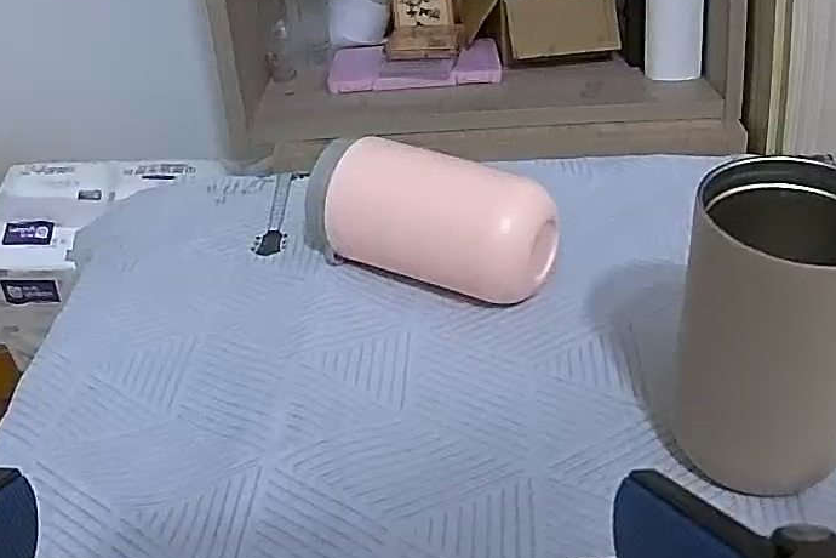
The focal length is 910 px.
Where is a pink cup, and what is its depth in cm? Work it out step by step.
Location: (435, 234)
Endpoints: (307, 182), (556, 257)
Size in pixels = √((556 - 307)² + (257 - 182)²) = 260 px
True size ≈ 12.3 cm
Depth = focal length × true size / size in pixels = 910 × 12.3 / 260 = 43.0 cm
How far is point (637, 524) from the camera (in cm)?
12.9
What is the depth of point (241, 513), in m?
0.320
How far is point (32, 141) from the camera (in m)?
1.257
